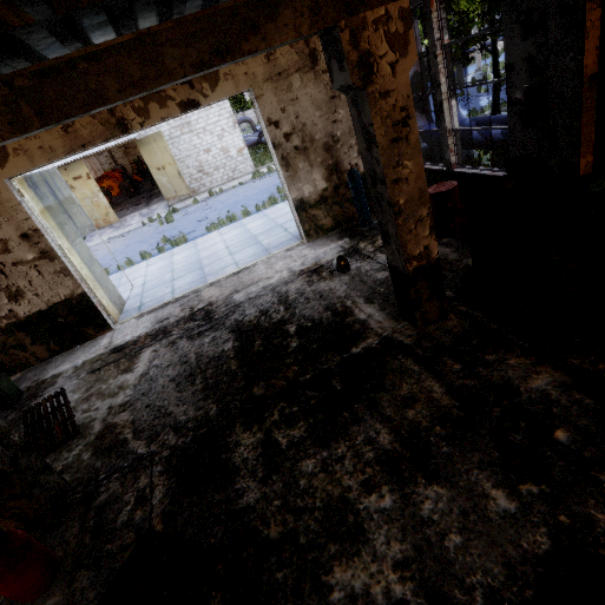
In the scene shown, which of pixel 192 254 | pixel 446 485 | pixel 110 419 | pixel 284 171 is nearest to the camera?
pixel 446 485

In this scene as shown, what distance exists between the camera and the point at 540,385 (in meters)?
4.07

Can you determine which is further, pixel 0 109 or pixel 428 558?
pixel 0 109

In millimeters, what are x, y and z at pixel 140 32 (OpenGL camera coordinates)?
(-1362, 2287, -3409)

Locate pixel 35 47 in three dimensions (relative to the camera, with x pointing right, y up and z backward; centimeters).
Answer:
(-267, 256, -410)

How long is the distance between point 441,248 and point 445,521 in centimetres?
566

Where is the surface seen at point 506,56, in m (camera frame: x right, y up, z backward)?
(3.29, 3.94, -6.08)

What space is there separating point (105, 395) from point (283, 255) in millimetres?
5482

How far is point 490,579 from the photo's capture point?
275 centimetres

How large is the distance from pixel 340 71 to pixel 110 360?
7.37 meters

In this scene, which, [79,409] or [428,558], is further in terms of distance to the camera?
[79,409]

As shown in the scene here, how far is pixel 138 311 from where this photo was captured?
1083cm

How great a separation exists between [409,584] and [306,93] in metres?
9.72

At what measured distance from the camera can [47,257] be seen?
8.97 metres

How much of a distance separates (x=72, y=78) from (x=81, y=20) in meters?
0.82

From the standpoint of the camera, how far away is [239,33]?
3720 millimetres

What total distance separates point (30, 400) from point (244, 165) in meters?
22.5

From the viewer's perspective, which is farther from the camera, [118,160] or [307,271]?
[118,160]

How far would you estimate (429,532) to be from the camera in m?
3.19

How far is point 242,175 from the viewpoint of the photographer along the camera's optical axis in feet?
88.7

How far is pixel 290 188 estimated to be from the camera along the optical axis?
10.0 m

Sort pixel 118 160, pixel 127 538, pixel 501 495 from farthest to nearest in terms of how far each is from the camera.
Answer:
1. pixel 118 160
2. pixel 127 538
3. pixel 501 495

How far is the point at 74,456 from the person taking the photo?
5.94 meters
